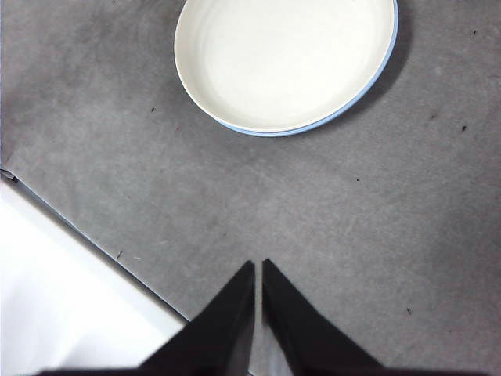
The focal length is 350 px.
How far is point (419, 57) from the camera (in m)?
0.30
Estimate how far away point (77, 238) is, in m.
0.38
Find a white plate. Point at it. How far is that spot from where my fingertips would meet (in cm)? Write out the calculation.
Where the fingertips would meet: at (259, 271), depth ≈ 12.3 cm
White plate: at (274, 68), depth ≈ 34.5 cm
Forward = object depth - fingertip depth = 34.5 - 12.3 = 22.2 cm
Right of the fingertips ≈ 1.6 cm
Down from the fingertips ≈ -14.5 cm
Total distance = √(forward² + right² + down²) = √(22.2² + 1.6² + (-14.5)²) = 26.6 cm
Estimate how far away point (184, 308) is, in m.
0.32
